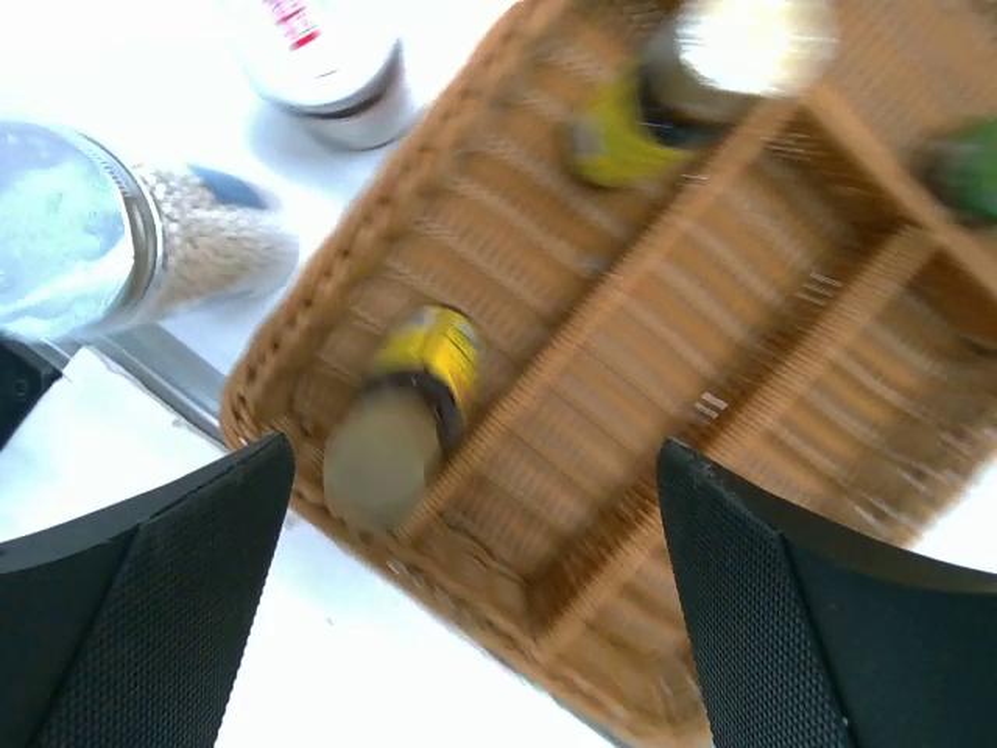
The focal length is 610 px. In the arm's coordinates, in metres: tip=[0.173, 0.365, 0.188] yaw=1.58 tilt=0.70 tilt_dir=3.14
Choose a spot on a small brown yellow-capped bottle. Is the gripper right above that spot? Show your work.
Small brown yellow-capped bottle: at (398, 433)
Where the gripper would land: (484, 356)
Gap right in the image ≈ -0.025 m
Gap up in the image ≈ -0.007 m
Image right, in the arm's axes = (cos(yaw), sin(yaw)) = (cos(1.58), sin(1.58)) = (-0.009, 1.000)
Image up, in the arm's axes = (-sin(yaw), cos(yaw)) = (-1.000, -0.009)
Move = gap right × image right + gap up × image up = -0.025 × (-0.009, 1.000) + (-0.007) × (-1.000, -0.009) = (0.007, -0.025) m
Target = tip + move = (0.173, 0.365) + (0.007, -0.025) = (0.180, 0.340) m
Length of the move = √(0.007² + (-0.025)²) = 0.026 m
Lined up (within 0.02 m)? 0.026 ≥ 0.02, so no
